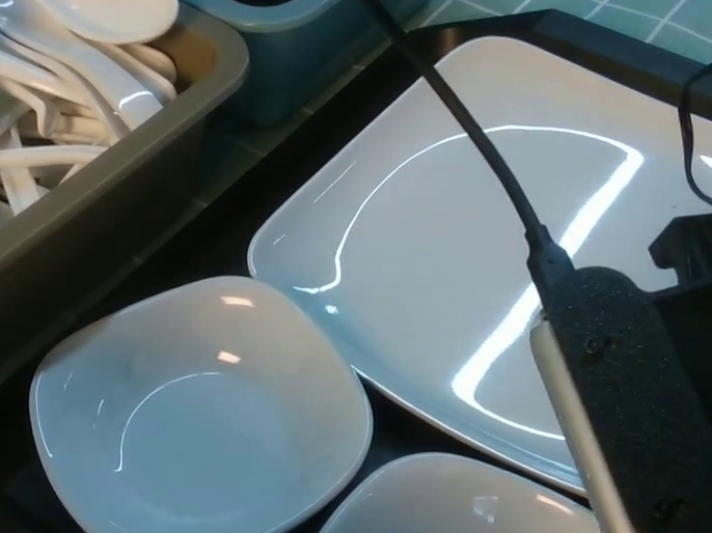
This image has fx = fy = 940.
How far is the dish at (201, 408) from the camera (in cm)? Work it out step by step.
Physical span ≈ 12.5 cm
Edge pixels: (56, 491), (338, 357)
Span in the image = √((338 − 56)² + (491 − 357)²) = 312 px
Distance from the camera = focal length × physical span ÷ span in the image = 940 × 12.5 ÷ 312 = 37.7 cm
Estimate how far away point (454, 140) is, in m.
0.502
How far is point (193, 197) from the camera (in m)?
0.480
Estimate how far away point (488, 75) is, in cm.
52.0
